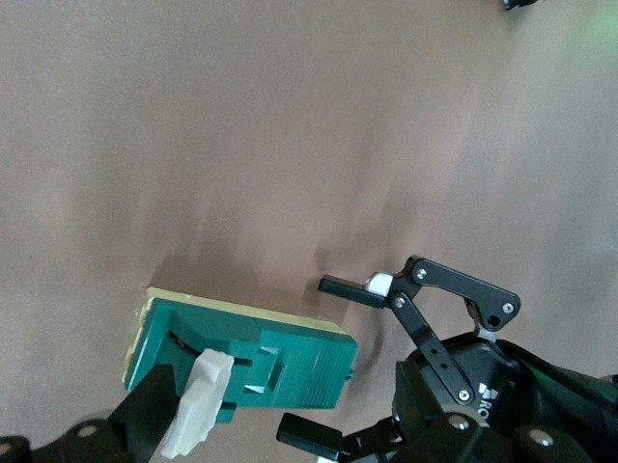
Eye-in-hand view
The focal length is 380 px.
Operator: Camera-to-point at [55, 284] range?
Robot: 16.7 centimeters.
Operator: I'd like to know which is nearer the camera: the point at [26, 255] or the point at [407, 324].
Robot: The point at [26, 255].
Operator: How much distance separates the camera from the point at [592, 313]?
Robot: 41.7 centimeters.
